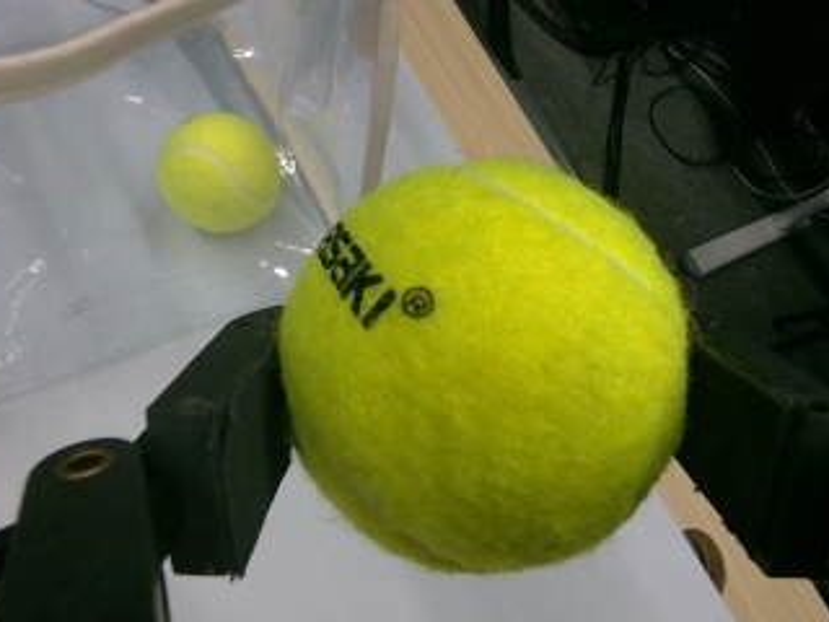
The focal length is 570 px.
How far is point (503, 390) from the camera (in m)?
0.07
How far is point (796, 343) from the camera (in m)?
1.00
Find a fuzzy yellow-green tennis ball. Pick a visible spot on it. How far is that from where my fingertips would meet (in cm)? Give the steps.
Where the fingertips would meet: pixel (473, 343), depth ≈ 11.2 cm
Fuzzy yellow-green tennis ball: pixel (485, 330), depth ≈ 6.9 cm
Forward = object depth - fingertip depth = 6.9 - 11.2 = -4.3 cm
Right of the fingertips ≈ -0.2 cm
Down from the fingertips ≈ -0.4 cm
Straight-line distance = sqrt(forward^2 + right^2 + down^2) = sqrt((-4.3)^2 + (-0.2)^2 + (-0.4)^2) = 4.3 cm
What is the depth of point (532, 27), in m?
1.51
